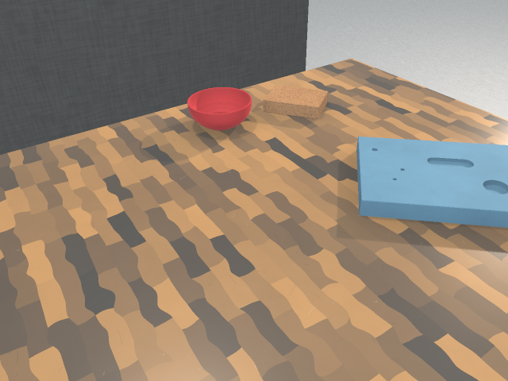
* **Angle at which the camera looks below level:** 36 degrees
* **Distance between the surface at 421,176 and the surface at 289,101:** 23 centimetres
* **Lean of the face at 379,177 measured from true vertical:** 90 degrees
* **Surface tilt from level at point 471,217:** 90 degrees
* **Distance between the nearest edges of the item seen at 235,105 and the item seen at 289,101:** 3 centimetres
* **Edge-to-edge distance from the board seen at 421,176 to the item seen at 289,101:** 9 centimetres
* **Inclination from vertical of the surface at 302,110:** 0 degrees
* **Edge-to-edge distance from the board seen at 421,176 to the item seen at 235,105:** 15 centimetres
